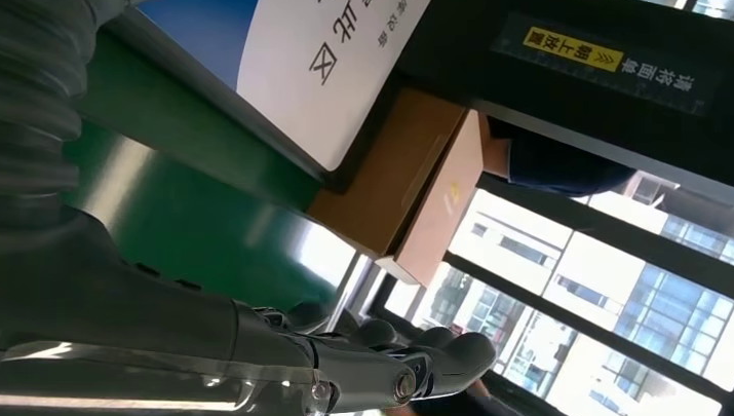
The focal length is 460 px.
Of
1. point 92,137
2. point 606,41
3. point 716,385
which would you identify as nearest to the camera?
point 92,137

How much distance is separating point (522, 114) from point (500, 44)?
0.266 feet

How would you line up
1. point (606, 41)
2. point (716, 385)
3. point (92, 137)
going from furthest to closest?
1. point (716, 385)
2. point (606, 41)
3. point (92, 137)

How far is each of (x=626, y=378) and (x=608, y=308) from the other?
29.8 cm

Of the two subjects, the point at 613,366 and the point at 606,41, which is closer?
the point at 606,41

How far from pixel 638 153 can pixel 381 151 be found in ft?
0.862

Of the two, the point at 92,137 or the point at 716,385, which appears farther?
the point at 716,385

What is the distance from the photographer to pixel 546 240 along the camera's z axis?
7.281ft

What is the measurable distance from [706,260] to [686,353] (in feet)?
1.335

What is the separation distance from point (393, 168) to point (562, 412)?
1.916 meters

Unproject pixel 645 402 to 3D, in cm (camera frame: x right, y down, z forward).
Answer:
(115.3, 80.4, 185.0)

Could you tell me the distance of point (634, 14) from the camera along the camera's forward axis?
424mm

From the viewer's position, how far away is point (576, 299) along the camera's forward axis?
6.849 feet

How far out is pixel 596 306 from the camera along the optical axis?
2.043 meters

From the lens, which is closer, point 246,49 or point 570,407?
point 246,49

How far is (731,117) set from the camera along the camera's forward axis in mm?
373

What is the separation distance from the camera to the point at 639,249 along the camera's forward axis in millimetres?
2033

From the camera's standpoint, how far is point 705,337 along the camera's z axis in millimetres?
1831

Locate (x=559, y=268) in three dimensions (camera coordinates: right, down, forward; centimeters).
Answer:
(91.9, 28.8, 215.7)

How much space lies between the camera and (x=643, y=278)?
6.535ft

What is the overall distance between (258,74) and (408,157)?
24.5 centimetres

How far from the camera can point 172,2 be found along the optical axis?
0.240 metres

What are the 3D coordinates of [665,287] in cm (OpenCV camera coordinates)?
(129.7, 34.3, 194.6)
